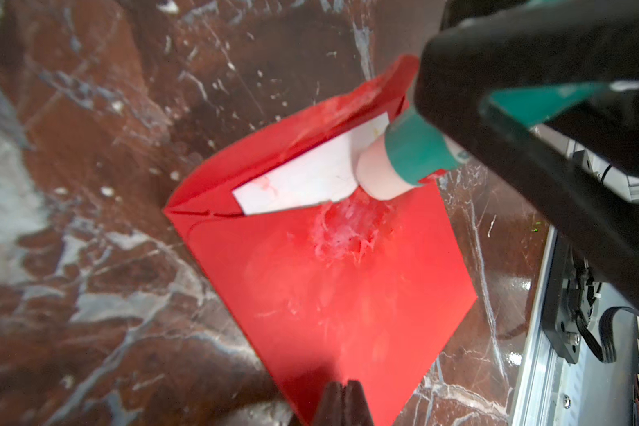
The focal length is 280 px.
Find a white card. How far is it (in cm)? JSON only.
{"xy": [309, 174], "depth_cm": 9.4}
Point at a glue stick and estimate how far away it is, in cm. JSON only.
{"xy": [407, 159], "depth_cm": 8.6}
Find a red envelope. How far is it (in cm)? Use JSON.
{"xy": [336, 272], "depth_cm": 10.1}
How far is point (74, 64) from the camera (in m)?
0.06
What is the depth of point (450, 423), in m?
0.14
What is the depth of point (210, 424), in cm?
7.6
